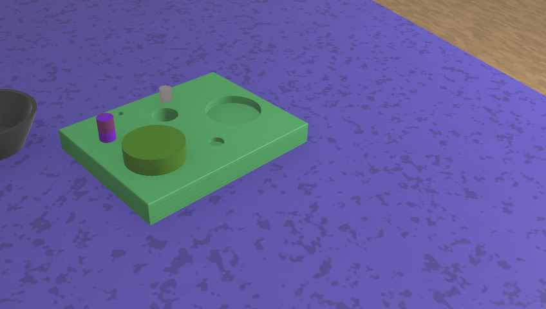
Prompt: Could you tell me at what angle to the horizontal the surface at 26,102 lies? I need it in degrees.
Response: 67°.

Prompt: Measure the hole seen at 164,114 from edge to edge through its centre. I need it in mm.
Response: 23 mm.

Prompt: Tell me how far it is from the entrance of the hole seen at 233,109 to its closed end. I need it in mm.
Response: 8 mm.

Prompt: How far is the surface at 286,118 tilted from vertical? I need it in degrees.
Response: 90°.

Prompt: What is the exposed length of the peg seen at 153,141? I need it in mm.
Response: 15 mm.

